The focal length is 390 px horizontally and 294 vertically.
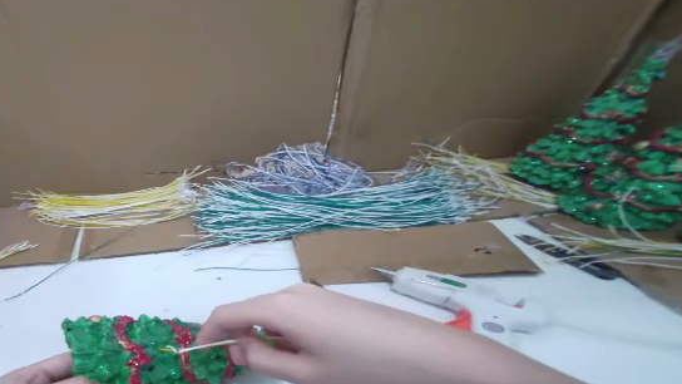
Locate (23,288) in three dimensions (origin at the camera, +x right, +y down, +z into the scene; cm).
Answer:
(-31.2, 12.1, 31.0)

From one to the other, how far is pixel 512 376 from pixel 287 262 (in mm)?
281

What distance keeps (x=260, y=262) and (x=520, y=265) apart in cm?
23.9

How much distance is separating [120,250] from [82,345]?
244 millimetres

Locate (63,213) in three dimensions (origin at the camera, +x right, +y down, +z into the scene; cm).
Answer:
(-35.2, 2.3, 44.1)

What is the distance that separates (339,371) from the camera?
159 millimetres

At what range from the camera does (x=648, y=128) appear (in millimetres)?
608

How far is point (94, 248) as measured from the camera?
1.277 ft

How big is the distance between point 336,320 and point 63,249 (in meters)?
0.375

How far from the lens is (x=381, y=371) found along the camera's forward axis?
0.159 m

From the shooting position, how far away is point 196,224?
43.9cm

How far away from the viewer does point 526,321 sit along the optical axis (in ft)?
1.174

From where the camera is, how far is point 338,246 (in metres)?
0.436

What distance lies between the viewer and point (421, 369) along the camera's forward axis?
0.160 m

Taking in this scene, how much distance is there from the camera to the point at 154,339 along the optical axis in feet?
0.680

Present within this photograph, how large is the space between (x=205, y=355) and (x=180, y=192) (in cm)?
34.5

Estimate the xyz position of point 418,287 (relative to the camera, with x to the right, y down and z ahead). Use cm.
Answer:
(6.6, 11.1, 37.8)

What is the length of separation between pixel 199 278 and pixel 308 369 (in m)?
0.246
